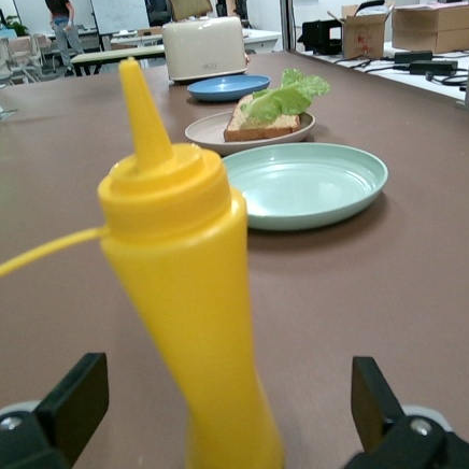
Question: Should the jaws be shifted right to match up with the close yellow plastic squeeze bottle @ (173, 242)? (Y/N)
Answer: N

